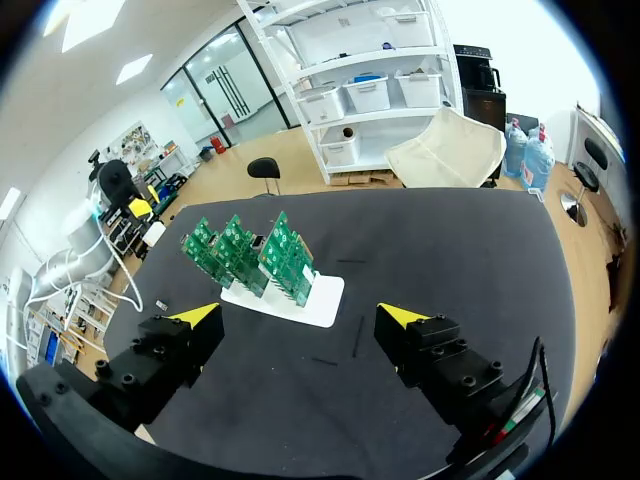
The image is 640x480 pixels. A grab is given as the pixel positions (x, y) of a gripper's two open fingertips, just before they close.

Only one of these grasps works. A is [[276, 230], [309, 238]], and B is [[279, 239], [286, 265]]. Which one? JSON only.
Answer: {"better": "A", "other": "slips"}

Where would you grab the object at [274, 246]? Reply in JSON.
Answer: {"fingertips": [[265, 282], [296, 224]]}

